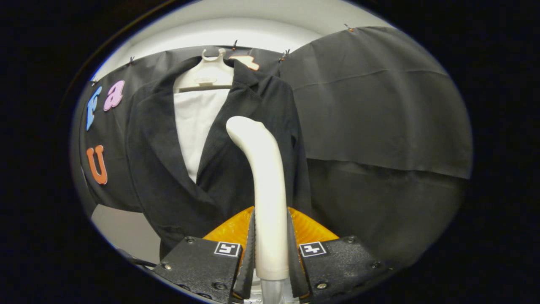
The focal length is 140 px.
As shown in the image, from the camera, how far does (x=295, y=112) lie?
30.7 cm

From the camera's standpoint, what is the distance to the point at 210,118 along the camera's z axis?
217 millimetres

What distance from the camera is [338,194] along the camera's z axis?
511 millimetres

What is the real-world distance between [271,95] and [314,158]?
40.6cm

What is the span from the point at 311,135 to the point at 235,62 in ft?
1.561

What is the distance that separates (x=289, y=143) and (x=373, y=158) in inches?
12.68

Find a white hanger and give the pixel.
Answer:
[205, 75]

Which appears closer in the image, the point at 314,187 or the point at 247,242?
the point at 247,242

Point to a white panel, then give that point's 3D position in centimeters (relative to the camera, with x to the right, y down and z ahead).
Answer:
[195, 122], at (-14.1, -6.7, 21.1)

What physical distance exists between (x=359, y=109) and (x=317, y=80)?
0.278m

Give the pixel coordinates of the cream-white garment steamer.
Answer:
(264,177)

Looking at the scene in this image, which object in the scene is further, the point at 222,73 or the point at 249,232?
the point at 222,73

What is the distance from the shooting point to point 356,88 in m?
0.383

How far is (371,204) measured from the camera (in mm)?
378

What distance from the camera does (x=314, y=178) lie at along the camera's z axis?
0.630m

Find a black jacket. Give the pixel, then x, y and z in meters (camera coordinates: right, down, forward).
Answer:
(168, 169), at (-0.167, 0.027, 0.167)

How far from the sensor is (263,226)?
100mm

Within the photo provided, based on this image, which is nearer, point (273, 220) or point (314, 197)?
point (273, 220)

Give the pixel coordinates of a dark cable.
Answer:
[133,260]

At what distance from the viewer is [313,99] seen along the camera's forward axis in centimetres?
57.1

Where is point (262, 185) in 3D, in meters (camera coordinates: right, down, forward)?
(-0.011, 0.032, 0.120)

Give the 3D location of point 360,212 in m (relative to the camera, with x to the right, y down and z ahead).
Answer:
(0.351, 0.271, 0.420)
